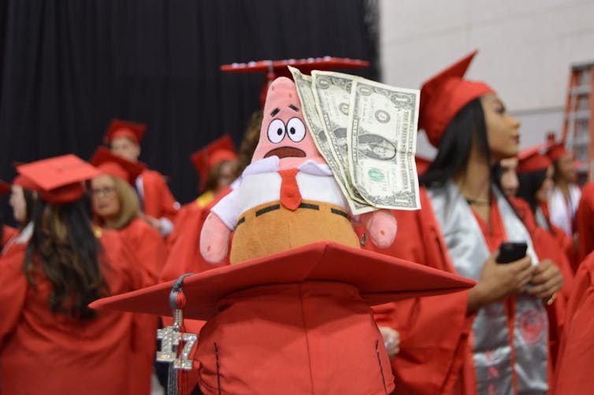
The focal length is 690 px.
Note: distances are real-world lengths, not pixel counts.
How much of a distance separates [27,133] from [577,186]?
5184 mm

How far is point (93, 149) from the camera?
697 centimetres

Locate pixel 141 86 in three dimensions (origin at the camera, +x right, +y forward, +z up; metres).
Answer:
(-1.66, 7.30, 1.18)

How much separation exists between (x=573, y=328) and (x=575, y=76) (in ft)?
19.3

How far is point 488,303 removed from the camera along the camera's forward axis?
217cm

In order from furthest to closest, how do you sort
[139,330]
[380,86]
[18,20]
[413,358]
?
[18,20], [139,330], [413,358], [380,86]

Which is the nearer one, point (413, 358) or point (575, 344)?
point (575, 344)

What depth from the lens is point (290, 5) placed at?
8188 millimetres

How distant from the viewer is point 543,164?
477 centimetres

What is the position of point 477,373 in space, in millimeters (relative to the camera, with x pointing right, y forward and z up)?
(581, 2205, -566)

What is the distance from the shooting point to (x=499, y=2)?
24.4 feet

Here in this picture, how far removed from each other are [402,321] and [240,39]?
6.25 m

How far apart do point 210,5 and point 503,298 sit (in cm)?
634

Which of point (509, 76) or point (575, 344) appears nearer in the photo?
point (575, 344)

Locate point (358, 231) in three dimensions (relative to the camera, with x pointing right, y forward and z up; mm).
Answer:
(145, 1628, -81)

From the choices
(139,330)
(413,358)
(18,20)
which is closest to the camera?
(413,358)

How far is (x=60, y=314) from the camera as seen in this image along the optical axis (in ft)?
9.62

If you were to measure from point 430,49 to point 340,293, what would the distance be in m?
7.07

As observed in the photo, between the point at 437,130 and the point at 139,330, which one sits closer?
the point at 437,130

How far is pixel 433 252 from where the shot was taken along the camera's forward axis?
2.22 m

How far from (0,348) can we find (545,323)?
2234 millimetres

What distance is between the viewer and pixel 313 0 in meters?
8.27

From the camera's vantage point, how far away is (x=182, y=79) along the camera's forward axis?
24.7 feet
